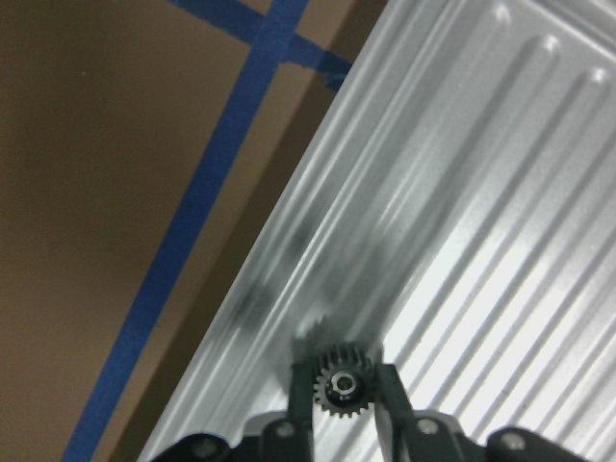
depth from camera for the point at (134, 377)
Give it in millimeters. 160mm
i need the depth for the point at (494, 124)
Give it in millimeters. 145mm
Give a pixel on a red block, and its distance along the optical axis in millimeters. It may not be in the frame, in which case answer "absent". absent
